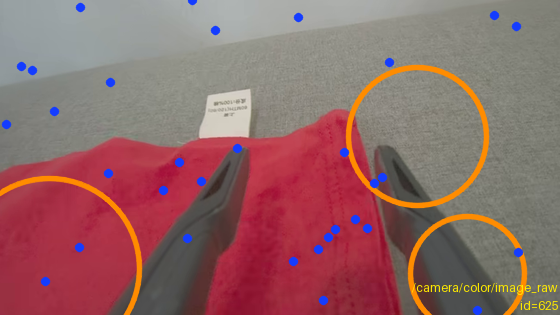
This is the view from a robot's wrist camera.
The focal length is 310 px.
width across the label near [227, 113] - 28 millimeters
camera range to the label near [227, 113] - 180 millimeters
